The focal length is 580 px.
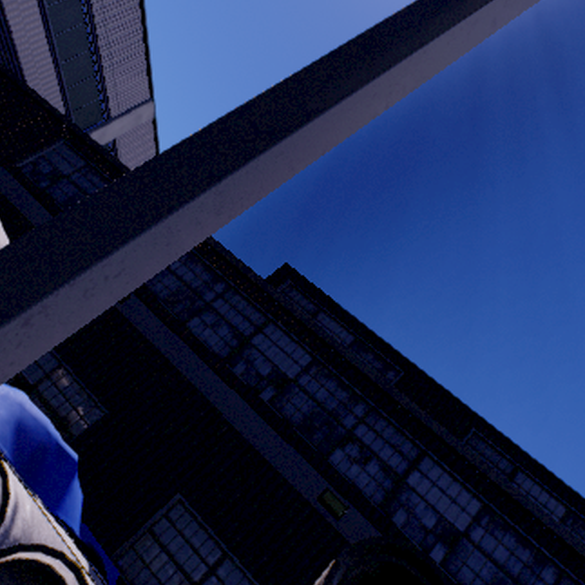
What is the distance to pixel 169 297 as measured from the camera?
40.6ft

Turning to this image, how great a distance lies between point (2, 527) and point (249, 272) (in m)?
8.75

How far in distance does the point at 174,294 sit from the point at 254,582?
5.77 m

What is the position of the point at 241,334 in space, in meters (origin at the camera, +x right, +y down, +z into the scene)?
(-1.12, 0.83, 12.08)

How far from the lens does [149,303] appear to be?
12.1 meters

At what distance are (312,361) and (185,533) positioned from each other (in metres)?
4.02

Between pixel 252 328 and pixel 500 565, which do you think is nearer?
pixel 500 565

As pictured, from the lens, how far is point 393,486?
1072 cm

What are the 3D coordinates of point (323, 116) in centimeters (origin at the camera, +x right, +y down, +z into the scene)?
(8, -47, 154)

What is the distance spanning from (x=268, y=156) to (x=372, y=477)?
10076 mm

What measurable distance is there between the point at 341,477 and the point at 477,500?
2.39m

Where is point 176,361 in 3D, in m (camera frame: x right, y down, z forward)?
(-2.35, 1.33, 11.40)

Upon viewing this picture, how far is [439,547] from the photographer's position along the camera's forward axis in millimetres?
10239

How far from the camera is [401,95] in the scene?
1852 mm

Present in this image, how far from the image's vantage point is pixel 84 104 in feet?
75.7

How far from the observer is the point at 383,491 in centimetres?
1064

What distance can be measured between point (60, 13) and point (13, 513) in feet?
66.6

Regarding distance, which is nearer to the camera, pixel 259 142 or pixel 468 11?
pixel 259 142

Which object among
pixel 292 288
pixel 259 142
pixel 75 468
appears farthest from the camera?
pixel 292 288

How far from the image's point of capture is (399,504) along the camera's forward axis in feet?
34.6

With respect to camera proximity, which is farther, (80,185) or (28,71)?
(28,71)

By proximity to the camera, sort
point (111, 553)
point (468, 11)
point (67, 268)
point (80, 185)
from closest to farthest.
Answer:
point (67, 268)
point (468, 11)
point (111, 553)
point (80, 185)

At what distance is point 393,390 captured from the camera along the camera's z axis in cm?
1144
